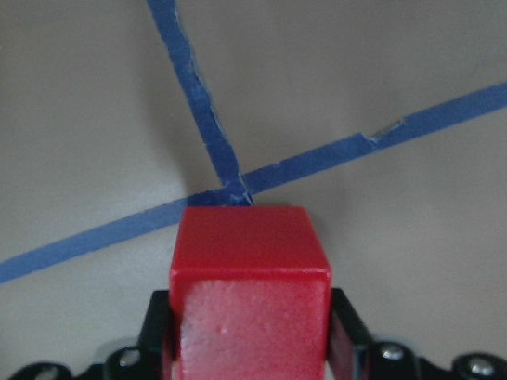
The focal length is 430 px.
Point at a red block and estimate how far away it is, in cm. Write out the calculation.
Pixel: (251, 272)
Opposite edges: (170, 293), (330, 293)
Size in the image = 330 - 170 = 160 px
Actual size ≈ 4.9 cm
Distance = focal length * actual size / size in the image = 430 * 4.9 / 160 = 13.2 cm
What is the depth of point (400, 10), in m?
0.155
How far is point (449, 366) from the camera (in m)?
0.199
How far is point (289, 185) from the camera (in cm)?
17.6
